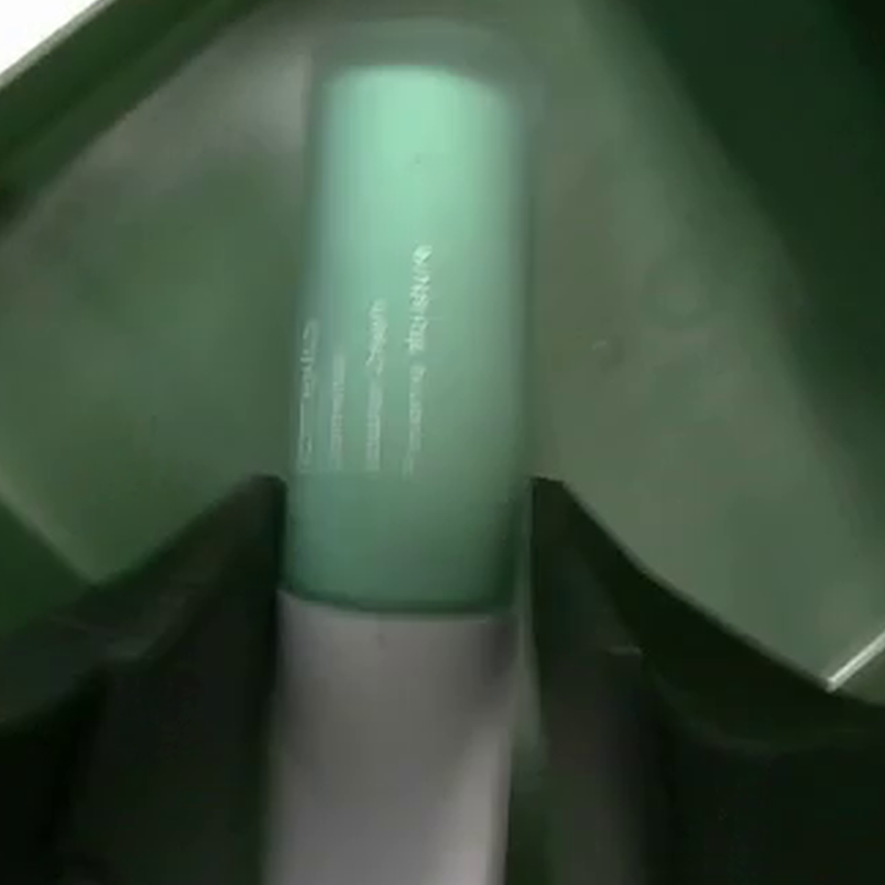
Prompt: For this image, determine the depth of the white cap at pixel 394,706. Reply in plain English.
Response: That's 12.5 centimeters.

Prompt: Are my fingertips within 1 centimeter of the mint tube at pixel 411,378? True or false?
Response: false

